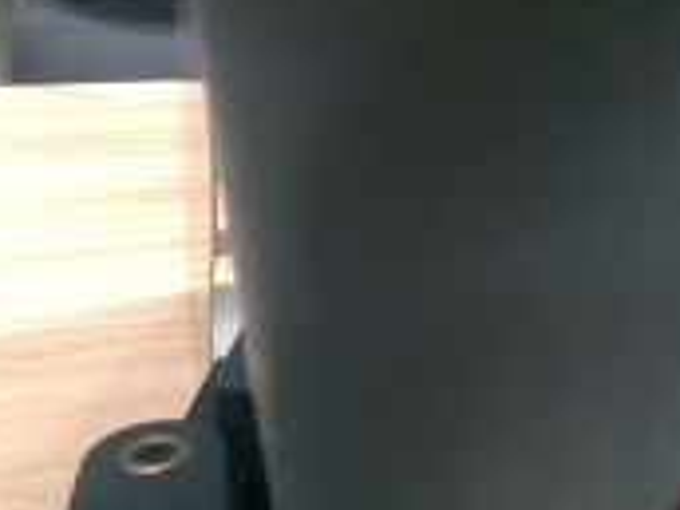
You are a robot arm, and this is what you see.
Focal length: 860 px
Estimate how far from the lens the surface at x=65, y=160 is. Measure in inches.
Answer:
Its depth is about 14.7 inches.
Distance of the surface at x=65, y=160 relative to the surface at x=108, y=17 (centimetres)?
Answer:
~148.8 centimetres
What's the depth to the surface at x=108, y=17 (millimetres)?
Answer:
The depth is 1759 millimetres.
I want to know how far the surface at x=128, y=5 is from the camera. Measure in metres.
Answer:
Roughly 1.813 metres.
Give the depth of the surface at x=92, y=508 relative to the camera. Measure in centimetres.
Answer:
Depth: 7.2 centimetres.
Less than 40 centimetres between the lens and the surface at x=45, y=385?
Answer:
Yes
